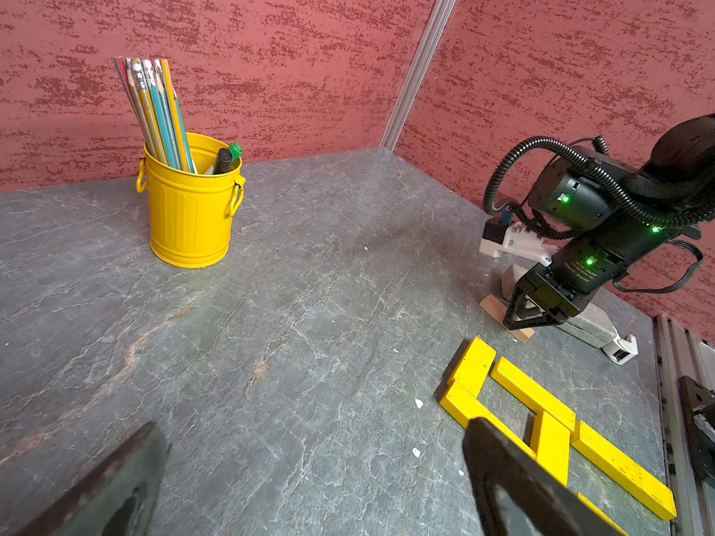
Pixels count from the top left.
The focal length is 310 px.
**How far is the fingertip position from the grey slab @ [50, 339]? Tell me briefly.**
28.2 centimeters from the fingertips.

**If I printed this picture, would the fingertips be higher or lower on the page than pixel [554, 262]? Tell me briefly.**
In the picture, the fingertips appear lower than pixel [554, 262].

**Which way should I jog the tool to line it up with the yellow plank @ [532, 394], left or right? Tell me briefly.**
Right.

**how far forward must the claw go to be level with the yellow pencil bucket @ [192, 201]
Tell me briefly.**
About 24.0 centimeters along the axis.

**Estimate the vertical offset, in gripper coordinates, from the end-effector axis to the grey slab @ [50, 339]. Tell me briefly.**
Go 8.7 centimeters down.

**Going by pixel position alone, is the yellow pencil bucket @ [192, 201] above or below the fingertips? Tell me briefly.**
In the picture, the yellow pencil bucket @ [192, 201] is above the fingertips.

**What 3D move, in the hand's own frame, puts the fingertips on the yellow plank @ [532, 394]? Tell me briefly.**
It's 25.4 centimeters right, 20.6 centimeters down and 19.1 centimeters forward.

